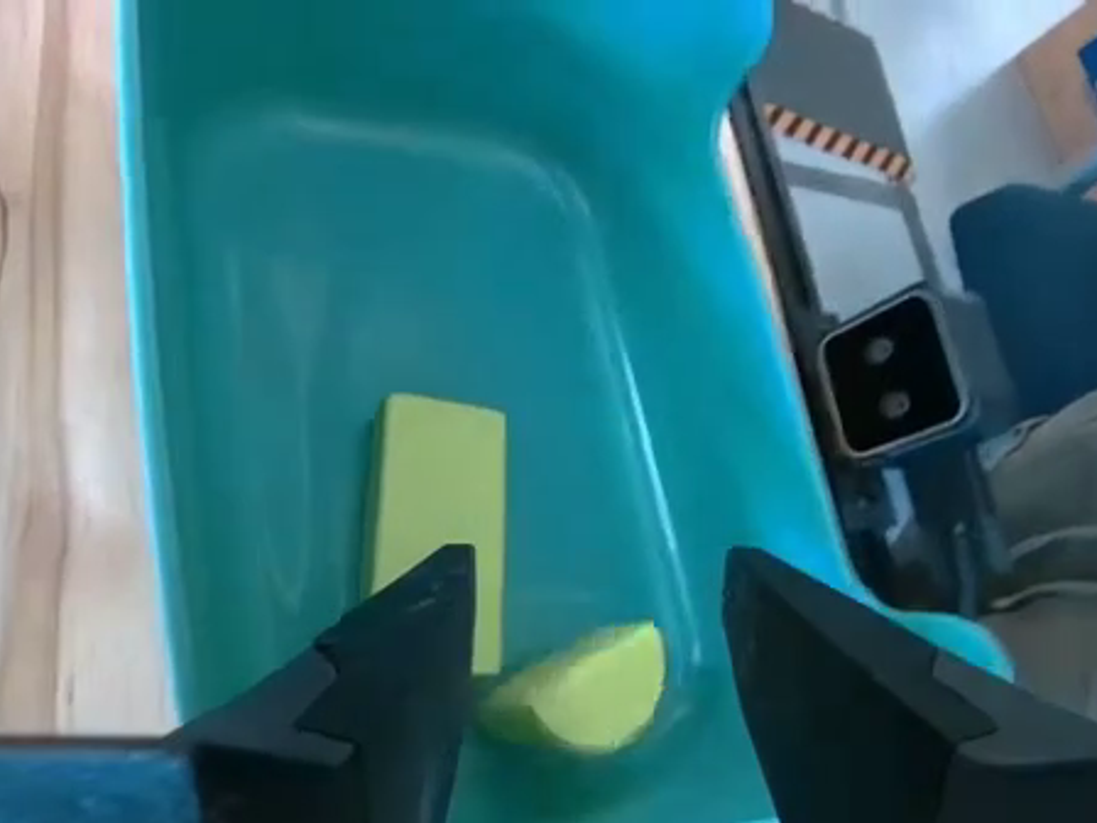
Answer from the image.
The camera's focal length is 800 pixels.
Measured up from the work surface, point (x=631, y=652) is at 0.028 meters.
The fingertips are 0.085 meters off the work surface.
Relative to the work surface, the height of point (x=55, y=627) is 0.000 meters.
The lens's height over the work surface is 0.178 meters.
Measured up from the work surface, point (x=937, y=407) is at 0.042 meters.
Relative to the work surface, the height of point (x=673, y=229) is 0.033 meters.
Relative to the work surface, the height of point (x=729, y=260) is 0.046 meters.
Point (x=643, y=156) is 0.032 meters above the work surface.
